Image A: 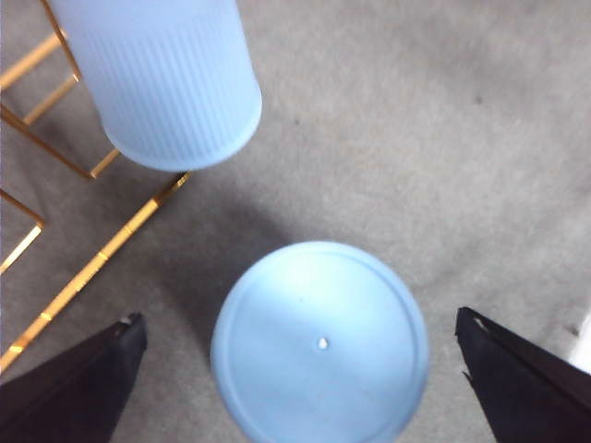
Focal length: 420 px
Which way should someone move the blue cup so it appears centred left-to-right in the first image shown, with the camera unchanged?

right

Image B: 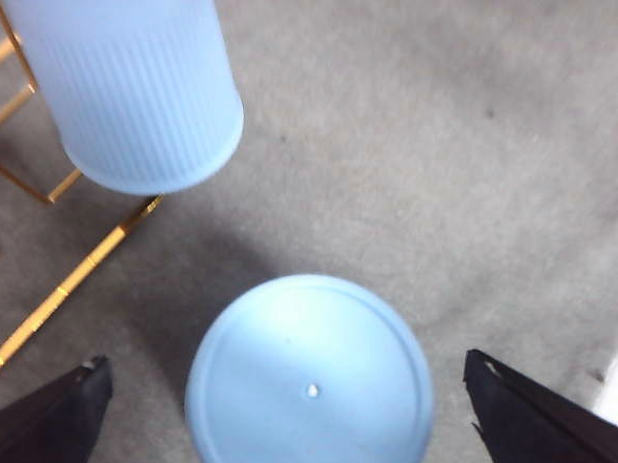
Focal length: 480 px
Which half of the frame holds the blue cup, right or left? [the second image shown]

left

